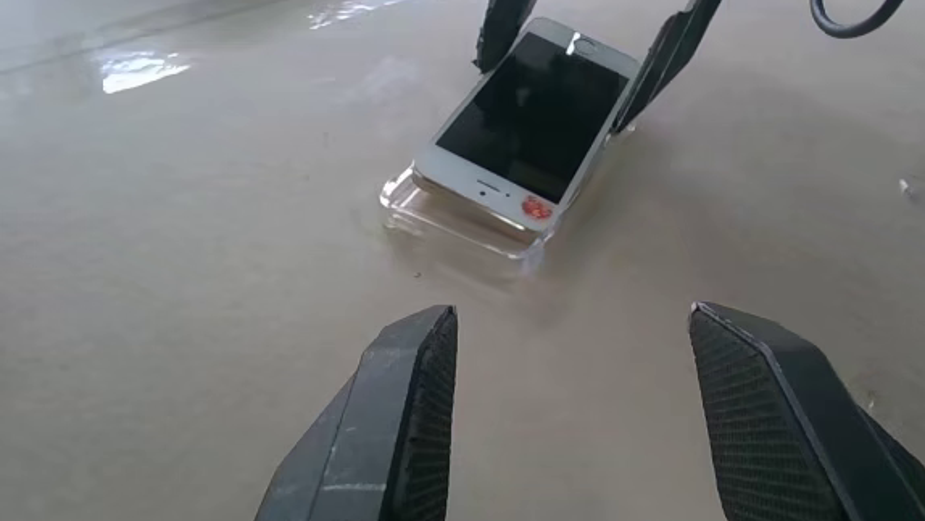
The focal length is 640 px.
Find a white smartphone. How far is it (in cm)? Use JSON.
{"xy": [521, 142], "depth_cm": 23.3}
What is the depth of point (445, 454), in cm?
8.2
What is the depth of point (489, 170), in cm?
22.2
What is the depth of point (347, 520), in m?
0.06
